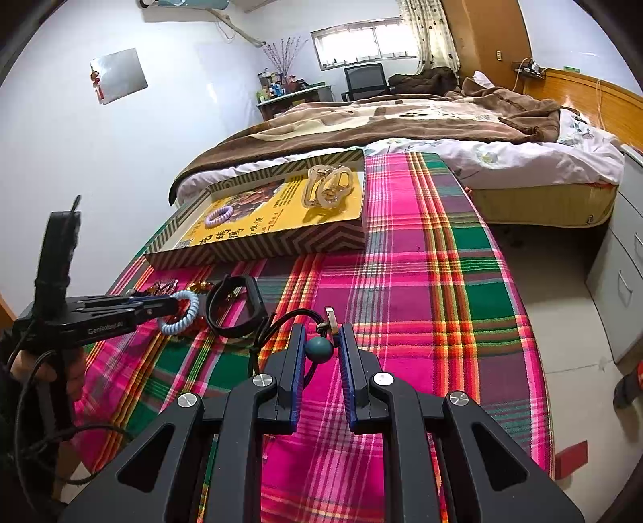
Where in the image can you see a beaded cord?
(320, 349)

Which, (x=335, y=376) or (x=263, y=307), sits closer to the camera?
(x=335, y=376)

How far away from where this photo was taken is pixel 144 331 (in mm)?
231

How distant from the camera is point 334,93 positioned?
2.313 m

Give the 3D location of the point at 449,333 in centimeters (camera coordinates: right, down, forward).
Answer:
(9.0, 4.4, 15.0)

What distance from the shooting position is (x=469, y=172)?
1.755 feet

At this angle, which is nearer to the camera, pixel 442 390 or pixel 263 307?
pixel 442 390

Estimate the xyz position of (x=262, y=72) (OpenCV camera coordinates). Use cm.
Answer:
(-68.5, -235.3, 219.6)

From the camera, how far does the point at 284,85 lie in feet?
7.431

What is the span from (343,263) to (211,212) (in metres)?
0.317

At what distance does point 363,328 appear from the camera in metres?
0.175

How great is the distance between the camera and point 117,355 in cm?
21.2

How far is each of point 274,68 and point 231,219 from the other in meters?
2.980

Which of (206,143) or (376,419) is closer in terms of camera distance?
(376,419)

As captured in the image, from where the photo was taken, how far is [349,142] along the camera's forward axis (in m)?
0.706

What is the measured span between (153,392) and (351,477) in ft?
0.599

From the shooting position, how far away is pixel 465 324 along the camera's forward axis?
0.151 metres

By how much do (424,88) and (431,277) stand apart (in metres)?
2.423
